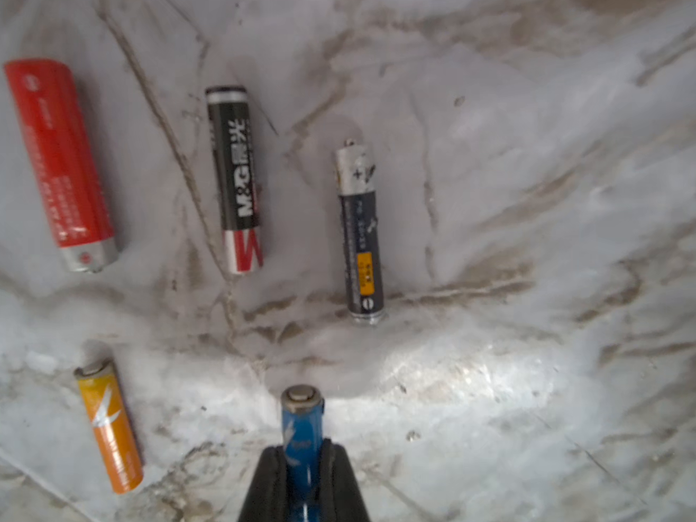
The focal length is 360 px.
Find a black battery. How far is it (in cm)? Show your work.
Pixel: (354, 165)
Edge pixels: (353, 141), (368, 322)
Apparent size = sqrt((368 - 353)^2 + (322 - 141)^2) = 182 px
True size: about 4.2 cm
Distance from the camera = focal length * true size / apparent size = 360 * 4.2 / 182 = 8.3 cm
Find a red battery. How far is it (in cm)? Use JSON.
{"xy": [40, 79], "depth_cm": 8.2}
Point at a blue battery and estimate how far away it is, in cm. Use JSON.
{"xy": [301, 399], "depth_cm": 8.8}
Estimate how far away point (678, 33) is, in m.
0.075
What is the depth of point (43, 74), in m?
0.082
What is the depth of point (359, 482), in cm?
11.8
